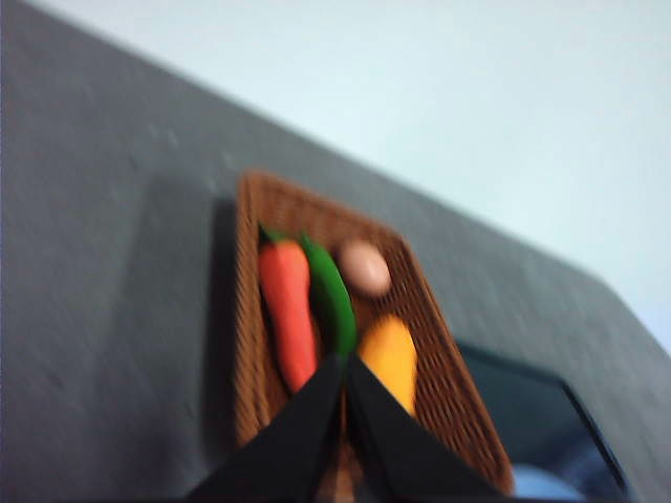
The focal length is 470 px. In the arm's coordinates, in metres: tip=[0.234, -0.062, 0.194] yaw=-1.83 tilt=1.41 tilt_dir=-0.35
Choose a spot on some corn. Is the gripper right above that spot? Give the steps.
Corn: at (388, 359)
Going straight down, the gripper lands: below the image
Gap right in the image ≈ 0.108 m
Gap up in the image ≈ 0.164 m
Image right, in the arm's axes = (cos(yaw), sin(yaw)) = (cos(-1.83), sin(-1.83)) = (-0.256, -0.967)
Image up, in the arm's axes = (-sin(yaw), cos(yaw)) = (0.967, -0.256)
Move = gap right · image right + gap up · image up = 0.108 · (-0.256, -0.967) + 0.164 · (0.967, -0.256) = (0.131, -0.146) m
Target = tip + move = (0.234, -0.062) + (0.131, -0.146) = (0.365, -0.208) m
Length of the move = √(0.131² + (-0.146)²) = 0.196 m
Lined up (within 0.02 m)? 0.196 ≥ 0.02, so no
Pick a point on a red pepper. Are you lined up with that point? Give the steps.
Red pepper: at (288, 315)
Going straight down, the gripper lands: below the image
Gap right in the image ≈ 0.033 m
Gap up in the image ≈ 0.186 m
Image right, in the arm's axes = (cos(yaw), sin(yaw)) = (cos(-1.83), sin(-1.83)) = (-0.256, -0.967)
Image up, in the arm's axes = (-sin(yaw), cos(yaw)) = (0.967, -0.256)
Move = gap right · image right + gap up · image up = 0.033 · (-0.256, -0.967) + 0.186 · (0.967, -0.256) = (0.171, -0.080) m
Target = tip + move = (0.234, -0.062) + (0.171, -0.080) = (0.405, -0.142) m
Length of the move = √(0.171² + (-0.080)²) = 0.189 m
Lined up (within 0.02 m)? 0.189 ≥ 0.02, so no
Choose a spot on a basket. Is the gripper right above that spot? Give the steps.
Basket: at (253, 315)
Going straight down, the gripper lands: below the image
Gap right in the image ≈ 0.001 m
Gap up in the image ≈ 0.141 m
Image right, in the arm's axes = (cos(yaw), sin(yaw)) = (cos(-1.83), sin(-1.83)) = (-0.256, -0.967)
Image up, in the arm's axes = (-sin(yaw), cos(yaw)) = (0.967, -0.256)
Move = gap right · image right + gap up · image up = 0.001 · (-0.256, -0.967) + 0.141 · (0.967, -0.256) = (0.136, -0.037) m
Target = tip + move = (0.234, -0.062) + (0.136, -0.037) = (0.370, -0.099) m
Length of the move = √(0.136² + (-0.037)²) = 0.141 m
Lined up (within 0.02 m)? 0.141 ≥ 0.02, so no
